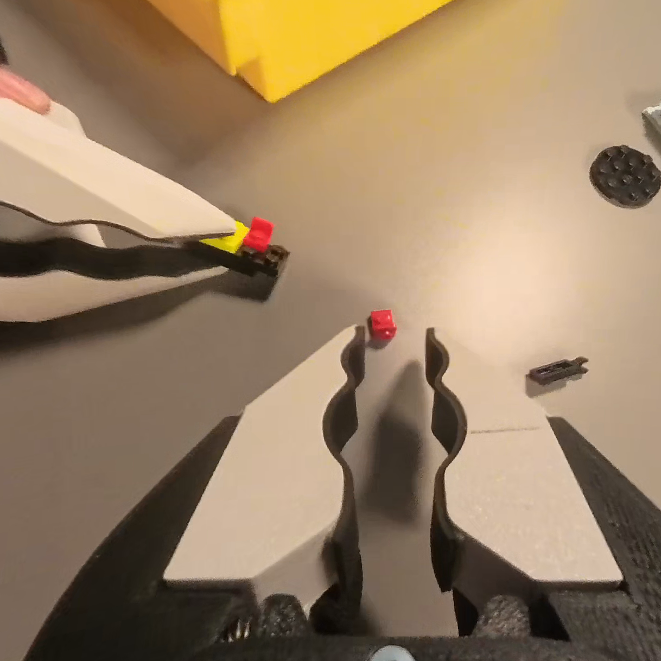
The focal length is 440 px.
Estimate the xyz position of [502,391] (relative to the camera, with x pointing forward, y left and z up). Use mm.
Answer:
(97, -42, -15)

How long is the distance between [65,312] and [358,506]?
0.12 meters

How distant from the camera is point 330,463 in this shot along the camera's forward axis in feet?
0.27

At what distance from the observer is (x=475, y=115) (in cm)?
20.9

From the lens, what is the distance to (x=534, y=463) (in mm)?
76

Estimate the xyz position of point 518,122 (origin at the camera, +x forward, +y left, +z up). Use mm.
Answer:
(207, -92, 98)

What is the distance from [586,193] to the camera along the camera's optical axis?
18.9 cm

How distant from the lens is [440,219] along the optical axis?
0.18 meters

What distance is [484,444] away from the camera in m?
0.08

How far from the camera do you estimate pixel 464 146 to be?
0.660 feet

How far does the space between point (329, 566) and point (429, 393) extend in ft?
0.30

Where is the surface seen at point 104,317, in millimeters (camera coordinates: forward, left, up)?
(171, 77, 3)

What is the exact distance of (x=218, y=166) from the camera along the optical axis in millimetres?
198

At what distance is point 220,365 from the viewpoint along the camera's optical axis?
0.16 m
